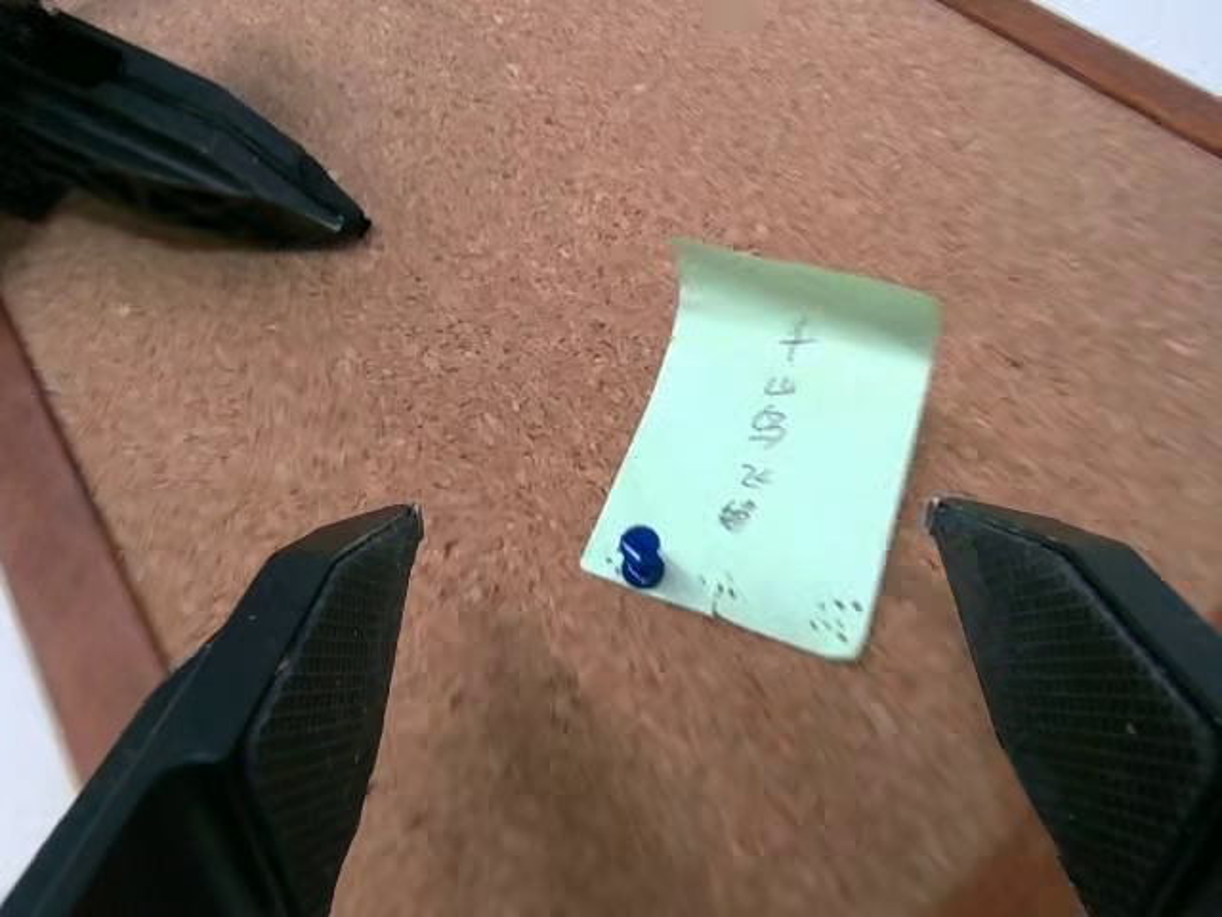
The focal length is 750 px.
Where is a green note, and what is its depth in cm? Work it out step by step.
Pixel: (781, 446)
Edge pixels: (648, 405), (905, 485)
Apparent size = sqrt((905 - 648)**2 + (485 - 405)**2) = 269 px
Actual size ~ 5.2 cm
Depth = focal length * actual size / apparent size = 750 * 5.2 / 269 = 14.5 cm
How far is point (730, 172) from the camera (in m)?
0.188
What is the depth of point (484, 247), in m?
0.177
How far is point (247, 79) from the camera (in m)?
0.211
